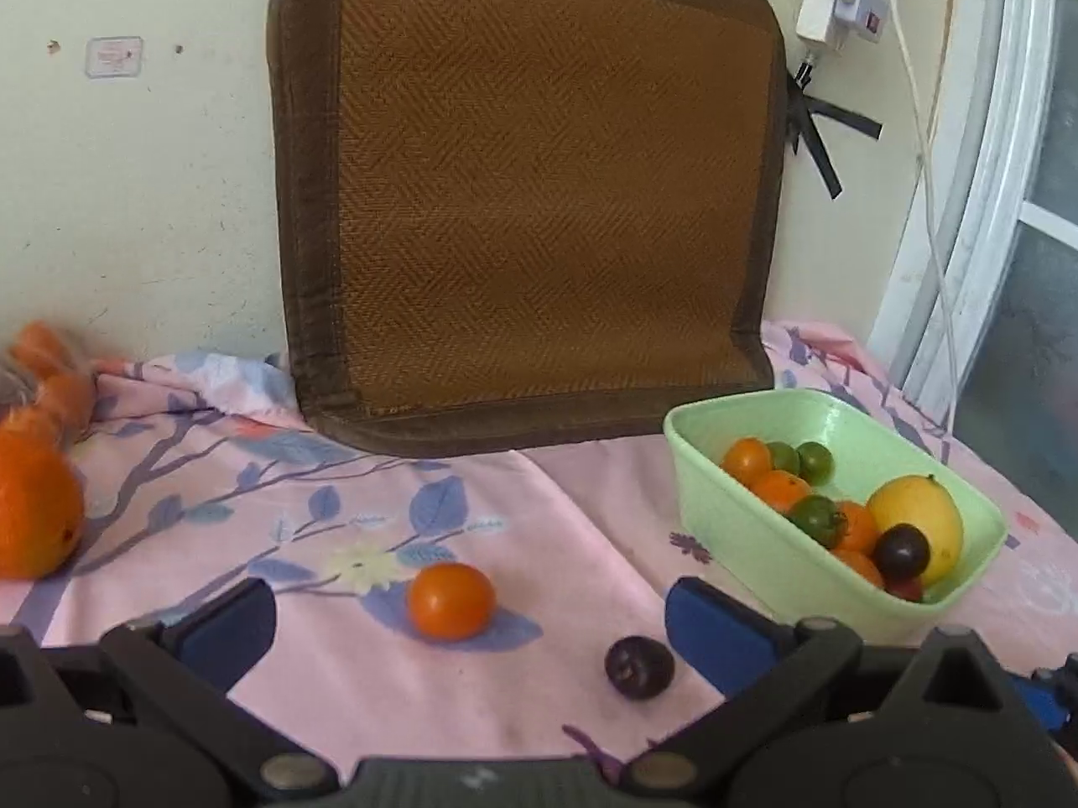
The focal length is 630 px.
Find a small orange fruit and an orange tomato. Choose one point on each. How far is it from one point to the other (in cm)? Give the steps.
Small orange fruit: pixel (8, 507), depth ≈ 19.1 cm
Orange tomato: pixel (451, 597), depth ≈ 22.2 cm
Gap in the image plane ≈ 17.5 cm
Depth gap = 22.2 − 19.1 = 3.1 cm
Total distance = √(gap in the image plane² + depth gap²) = √(17.5² + 3.1²) = 17.8 cm
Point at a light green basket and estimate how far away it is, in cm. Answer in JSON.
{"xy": [791, 575], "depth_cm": 24.2}
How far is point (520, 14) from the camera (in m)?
0.315
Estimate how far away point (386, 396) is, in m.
0.395
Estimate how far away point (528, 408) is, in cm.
39.9
